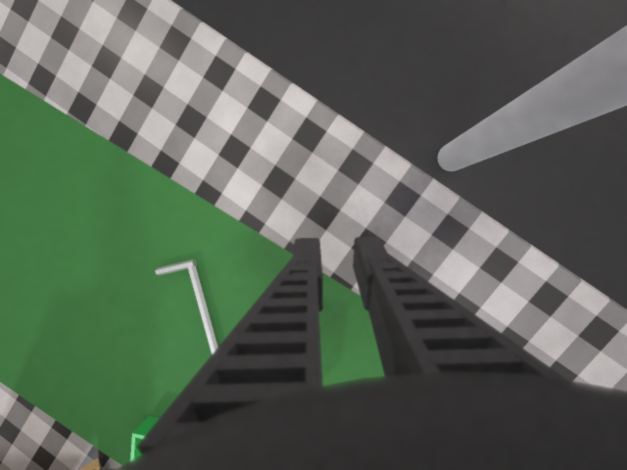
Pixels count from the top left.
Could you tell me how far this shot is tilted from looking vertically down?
7 degrees

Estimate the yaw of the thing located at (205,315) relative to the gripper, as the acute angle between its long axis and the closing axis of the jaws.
77 degrees

